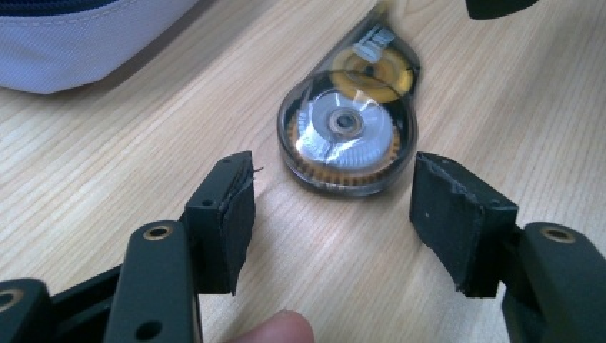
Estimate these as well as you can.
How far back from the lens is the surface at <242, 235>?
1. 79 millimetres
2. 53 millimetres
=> 1
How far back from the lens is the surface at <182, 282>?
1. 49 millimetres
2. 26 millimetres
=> 1
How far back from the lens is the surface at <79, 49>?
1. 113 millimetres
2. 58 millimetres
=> 1
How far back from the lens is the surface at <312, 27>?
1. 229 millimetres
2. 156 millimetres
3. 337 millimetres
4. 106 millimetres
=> 2
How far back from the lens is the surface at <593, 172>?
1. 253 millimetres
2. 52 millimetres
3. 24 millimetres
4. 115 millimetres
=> 4
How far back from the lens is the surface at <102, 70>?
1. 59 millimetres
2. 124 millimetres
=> 2
